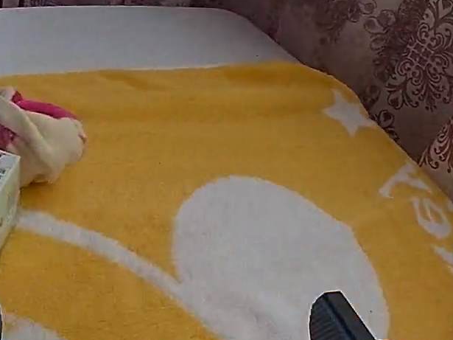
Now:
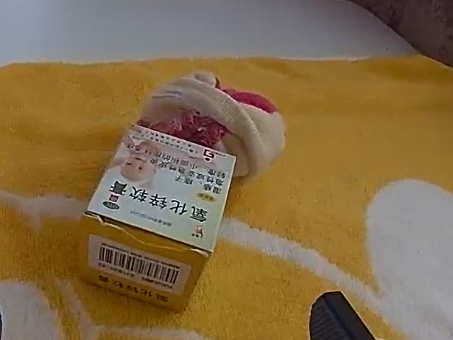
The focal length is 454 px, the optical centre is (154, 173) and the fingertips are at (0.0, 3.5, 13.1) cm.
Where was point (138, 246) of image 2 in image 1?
out of view
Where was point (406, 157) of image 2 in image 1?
[242, 156]
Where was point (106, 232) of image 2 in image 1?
out of view
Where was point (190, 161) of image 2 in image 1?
out of view
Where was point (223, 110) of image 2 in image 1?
[10, 118]
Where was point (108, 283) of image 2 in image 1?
out of view
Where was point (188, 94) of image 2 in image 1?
out of view
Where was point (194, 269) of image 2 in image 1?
out of view
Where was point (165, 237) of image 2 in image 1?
out of view
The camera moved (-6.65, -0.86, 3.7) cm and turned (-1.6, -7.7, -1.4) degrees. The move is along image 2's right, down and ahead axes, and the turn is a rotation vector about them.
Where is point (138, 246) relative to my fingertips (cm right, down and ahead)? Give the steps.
In image 1: out of view, so can't triangulate
Depth by eye ≈ 14.8 cm
Right of the camera = (x − centre x) × depth / focal length = (138 − 154) × 14.8 / 454 = -0.5 cm
Down from the camera = (y − centre y) × depth / focal length = (246 − 173) × 14.8 / 454 = 2.4 cm
From the fingertips = (right, down, depth) − fingertips = (-0.5, 2.4, 14.8) − (0.0, 3.5, 13.1) = (-0.5, -1.1, 1.7) cm
Would the fingertips close on that exact spot? no
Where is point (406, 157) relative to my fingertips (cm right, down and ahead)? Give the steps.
In image 1: (242, 156)
Lens distortion: too large to triangulate
Depth by eye ≈ 27.8 cm
Right of the camera ≈ 17.3 cm
Down from the camera ≈ -1.1 cm
From the fingertips = (right, down, depth) − fingertips = (17.3, -1.1, 27.8) − (0.0, 3.5, 13.1) = (17.3, -4.6, 14.7) cm
Would the fingertips close on that exact spot? no
